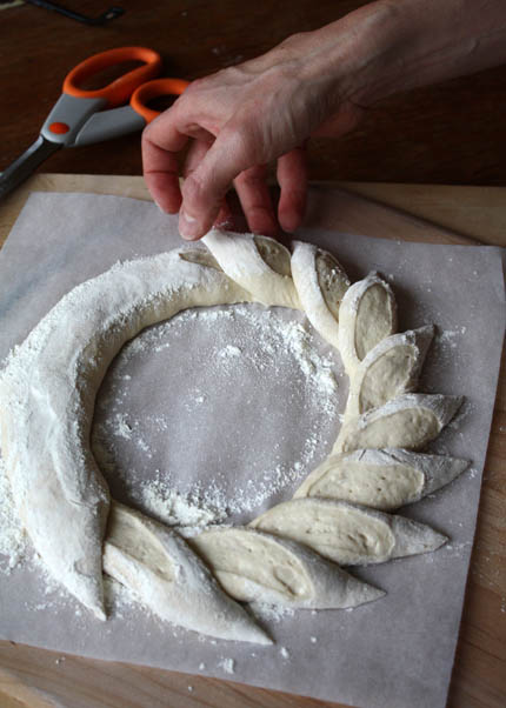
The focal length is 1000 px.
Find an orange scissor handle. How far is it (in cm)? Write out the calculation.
Location: (119, 84)
Edges: (64, 88), (160, 60)
Size in pixels = sqrt((160 - 64)^2 + (88 - 60)^2) = 100 px
Physical size: about 6.8 cm
Depth = focal length * physical size / size in pixels = 1000 * 6.8 / 100 = 68.0 cm
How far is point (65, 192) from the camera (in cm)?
63.1
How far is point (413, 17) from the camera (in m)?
0.55
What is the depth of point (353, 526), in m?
0.47
